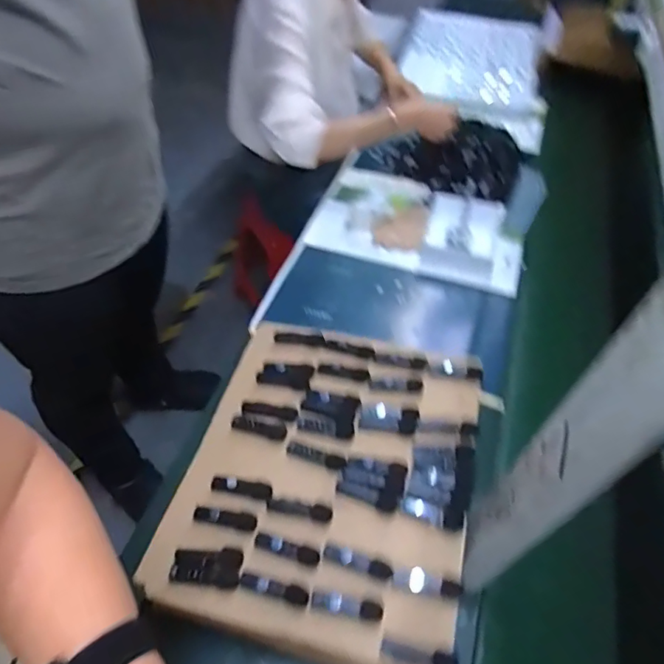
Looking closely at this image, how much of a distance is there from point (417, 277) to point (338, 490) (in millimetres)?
499

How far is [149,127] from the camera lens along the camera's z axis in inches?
27.74

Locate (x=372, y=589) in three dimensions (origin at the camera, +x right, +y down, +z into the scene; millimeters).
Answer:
(37, 236, 465)

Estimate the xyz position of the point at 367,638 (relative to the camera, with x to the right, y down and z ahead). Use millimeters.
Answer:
(31, 267, 444)

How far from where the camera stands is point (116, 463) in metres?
1.20

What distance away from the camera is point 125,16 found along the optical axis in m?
0.61

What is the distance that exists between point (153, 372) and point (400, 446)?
1.08m

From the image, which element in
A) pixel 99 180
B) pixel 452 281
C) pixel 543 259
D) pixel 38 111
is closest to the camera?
pixel 38 111

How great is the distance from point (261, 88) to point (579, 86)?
782 mm

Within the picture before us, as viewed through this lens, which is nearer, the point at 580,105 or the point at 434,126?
the point at 434,126

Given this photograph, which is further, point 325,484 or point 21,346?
point 21,346

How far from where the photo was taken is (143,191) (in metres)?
0.77

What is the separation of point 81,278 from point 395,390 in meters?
0.50

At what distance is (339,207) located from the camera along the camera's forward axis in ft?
3.33

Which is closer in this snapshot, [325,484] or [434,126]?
[325,484]

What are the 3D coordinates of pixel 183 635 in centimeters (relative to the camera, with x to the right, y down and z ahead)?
(-15.9, 32.4, 54.4)

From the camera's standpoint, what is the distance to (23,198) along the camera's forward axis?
2.090 ft

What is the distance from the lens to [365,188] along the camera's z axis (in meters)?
1.10

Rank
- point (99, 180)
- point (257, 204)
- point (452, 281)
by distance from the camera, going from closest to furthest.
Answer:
1. point (99, 180)
2. point (452, 281)
3. point (257, 204)

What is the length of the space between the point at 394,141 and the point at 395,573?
959 mm

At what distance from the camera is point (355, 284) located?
912 mm

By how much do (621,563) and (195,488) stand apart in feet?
1.68

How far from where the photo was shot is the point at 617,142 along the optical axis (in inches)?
43.33
